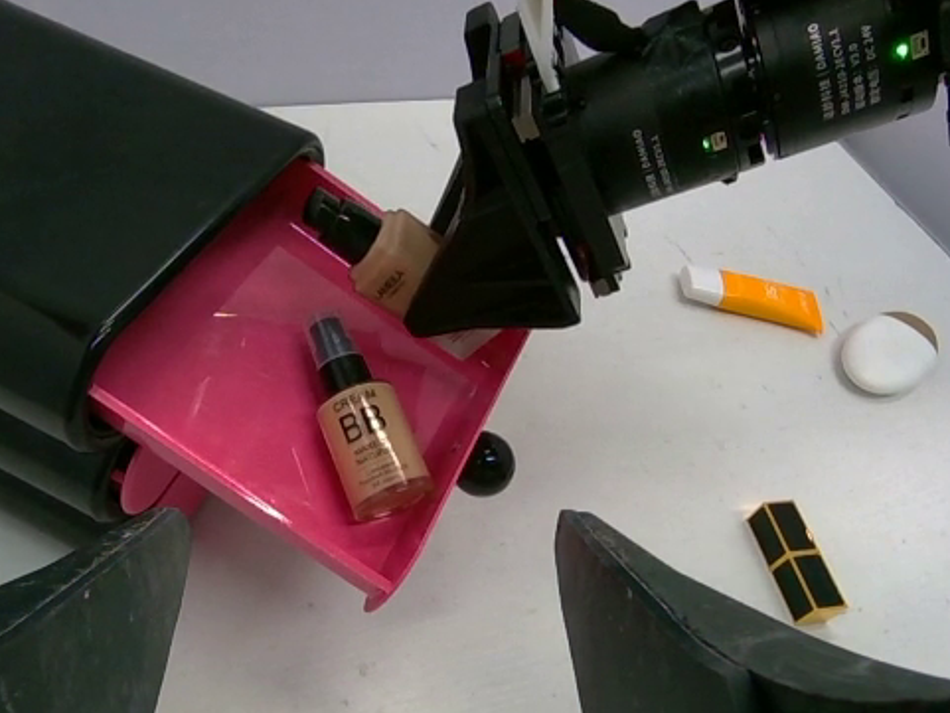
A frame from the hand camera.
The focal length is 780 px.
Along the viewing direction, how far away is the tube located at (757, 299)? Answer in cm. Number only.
60.5
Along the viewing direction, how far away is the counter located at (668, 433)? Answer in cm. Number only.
53.5
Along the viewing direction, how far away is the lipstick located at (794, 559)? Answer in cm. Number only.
46.6
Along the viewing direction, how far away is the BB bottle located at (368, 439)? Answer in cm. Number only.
32.3
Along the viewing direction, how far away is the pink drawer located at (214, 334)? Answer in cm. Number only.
34.8
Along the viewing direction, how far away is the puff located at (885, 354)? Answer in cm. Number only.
58.9
